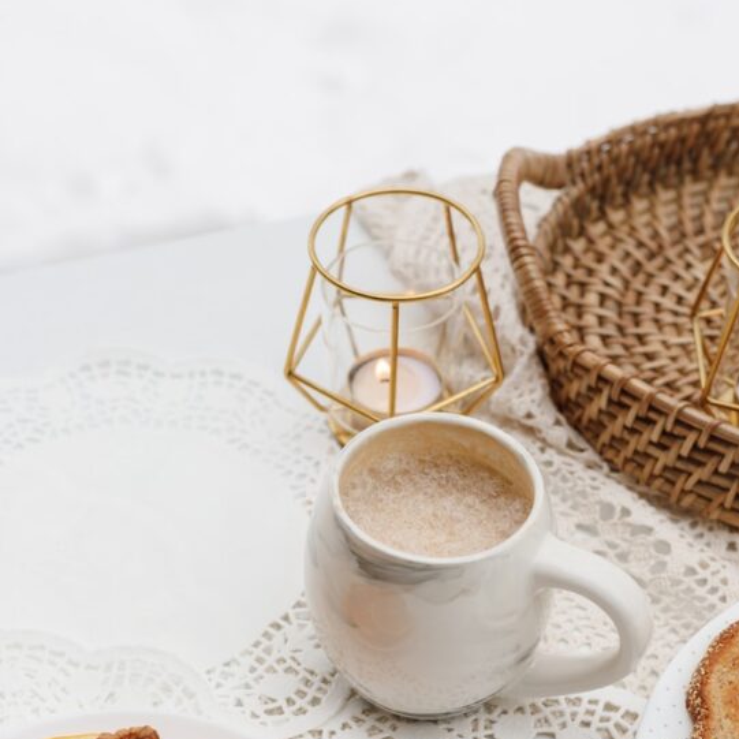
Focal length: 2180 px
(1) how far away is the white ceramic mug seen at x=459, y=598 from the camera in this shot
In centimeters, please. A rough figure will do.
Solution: 73 centimeters.
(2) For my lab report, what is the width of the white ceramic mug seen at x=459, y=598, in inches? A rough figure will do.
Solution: 5 inches.
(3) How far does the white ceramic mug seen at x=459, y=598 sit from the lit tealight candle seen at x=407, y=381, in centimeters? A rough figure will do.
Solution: 18 centimeters.
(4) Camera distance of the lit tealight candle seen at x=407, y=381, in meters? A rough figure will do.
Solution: 0.88 meters.
